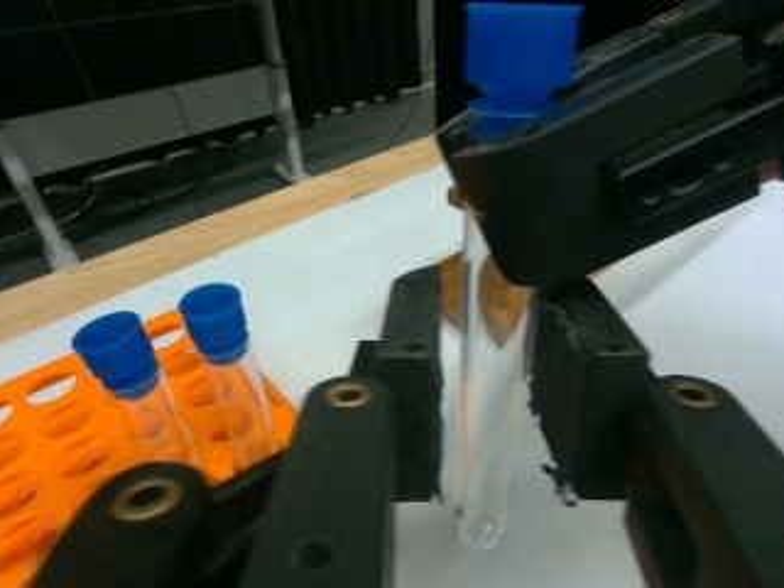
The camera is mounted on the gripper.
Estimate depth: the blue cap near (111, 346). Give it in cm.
About 13.0cm.
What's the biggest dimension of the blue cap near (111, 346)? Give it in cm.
About 2.2cm.
